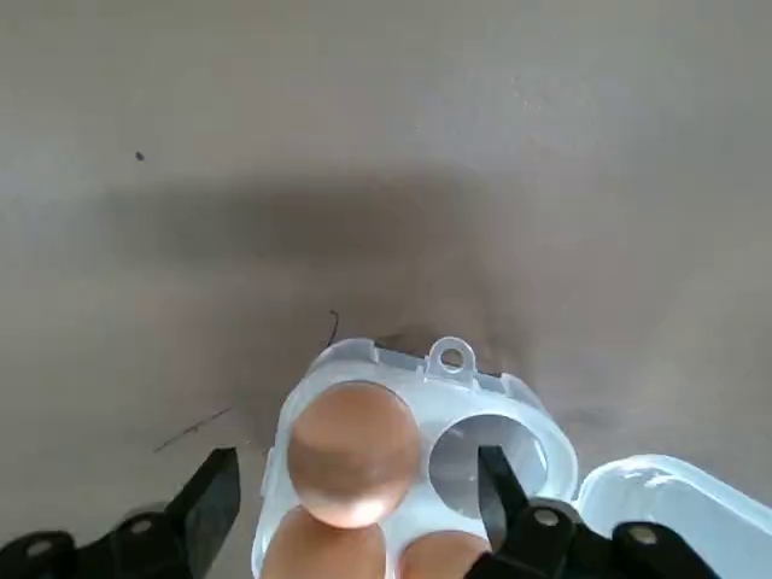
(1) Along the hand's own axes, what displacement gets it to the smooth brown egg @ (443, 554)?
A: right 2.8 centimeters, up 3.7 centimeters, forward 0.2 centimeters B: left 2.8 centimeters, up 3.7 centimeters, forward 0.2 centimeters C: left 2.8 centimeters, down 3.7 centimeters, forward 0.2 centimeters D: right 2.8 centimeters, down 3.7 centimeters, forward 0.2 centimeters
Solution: D
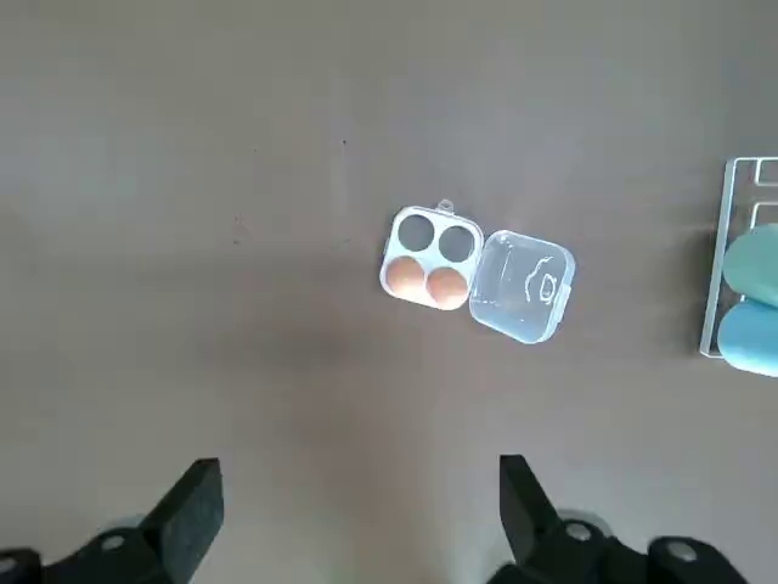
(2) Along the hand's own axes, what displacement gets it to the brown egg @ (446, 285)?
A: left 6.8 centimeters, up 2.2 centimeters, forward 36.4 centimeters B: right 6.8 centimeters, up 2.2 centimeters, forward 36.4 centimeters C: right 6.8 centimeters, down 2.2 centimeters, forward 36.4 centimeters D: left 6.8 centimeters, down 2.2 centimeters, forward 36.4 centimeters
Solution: B
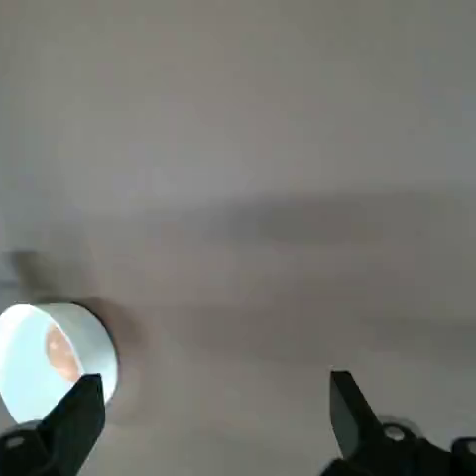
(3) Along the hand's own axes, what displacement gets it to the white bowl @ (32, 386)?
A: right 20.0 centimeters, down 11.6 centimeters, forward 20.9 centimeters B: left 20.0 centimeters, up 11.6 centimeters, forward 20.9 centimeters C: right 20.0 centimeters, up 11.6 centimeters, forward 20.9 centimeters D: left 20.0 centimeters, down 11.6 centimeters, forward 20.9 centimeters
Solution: D
